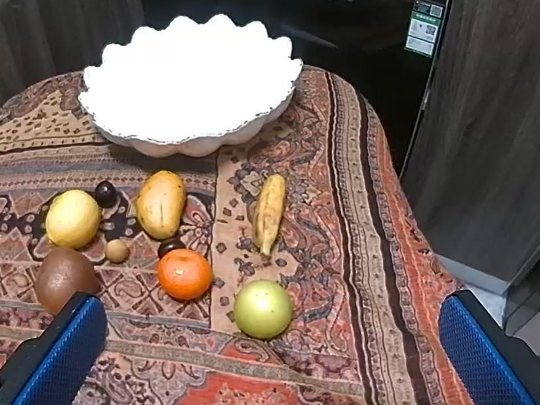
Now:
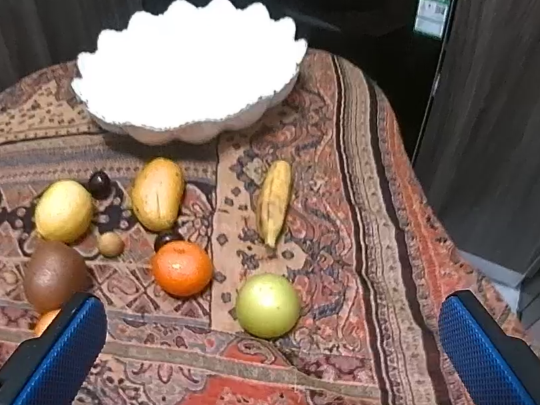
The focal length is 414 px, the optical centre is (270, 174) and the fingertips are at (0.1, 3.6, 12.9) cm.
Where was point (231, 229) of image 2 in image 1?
[229, 238]
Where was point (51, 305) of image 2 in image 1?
[60, 307]
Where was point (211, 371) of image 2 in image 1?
[210, 368]
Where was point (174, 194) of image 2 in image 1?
[176, 204]
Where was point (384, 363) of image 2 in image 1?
[368, 363]
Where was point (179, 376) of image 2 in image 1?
[182, 373]
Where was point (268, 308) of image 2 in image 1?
[263, 311]
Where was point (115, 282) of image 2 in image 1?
[121, 286]
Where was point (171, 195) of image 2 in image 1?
[173, 205]
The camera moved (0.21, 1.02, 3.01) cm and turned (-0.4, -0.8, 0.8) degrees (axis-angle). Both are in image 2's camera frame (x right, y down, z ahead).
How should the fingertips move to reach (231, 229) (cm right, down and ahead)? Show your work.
Match in image 1: (229, 238)
Lens distortion: small
Corrected for the turn = (229, 238) rotated by (0.4, 0.8, -0.8) degrees = (236, 235)
Shift in y = 235 - 229 = 6 px, too small to triangulate
Depth ~ 37.1 cm
Right of the camera = (x - centre x) * depth / focal length = (231 - 270) * 37.1 / 414 = -3.5 cm
Down from the camera = (y - centre y) * depth / focal length = (229 - 174) * 37.1 / 414 = 4.9 cm
Offset = (right, down, depth) - fingertips = (-3.5, 4.9, 37.1) - (0.1, 3.6, 12.9) = (-3.6, 1.3, 24.2) cm
Between the fingers? no
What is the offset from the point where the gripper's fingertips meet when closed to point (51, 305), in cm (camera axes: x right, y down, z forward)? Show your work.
Match in image 1: (60, 307)
Lens distortion: too large to triangulate
Depth ~ 28.5 cm
Right of the camera ~ -17.5 cm
Down from the camera ~ 10.5 cm
Offset = (right, down, depth) - fingertips = (-17.5, 10.5, 28.5) - (0.1, 3.6, 12.9) = (-17.6, 6.9, 15.6) cm
Between the fingers? no
